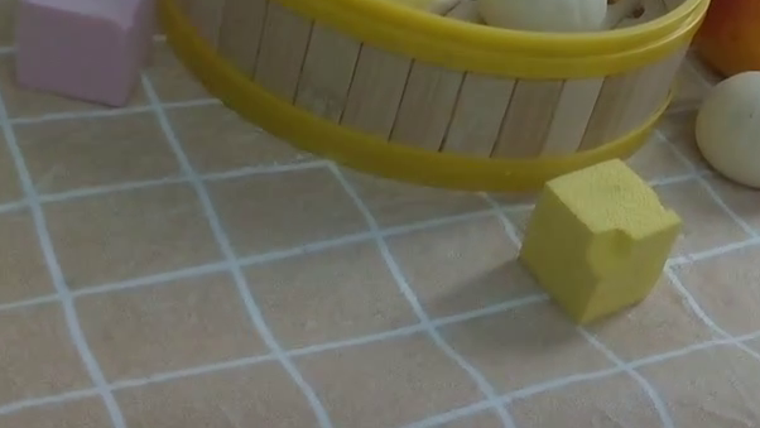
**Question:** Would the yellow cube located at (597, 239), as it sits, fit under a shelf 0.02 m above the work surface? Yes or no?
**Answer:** No.

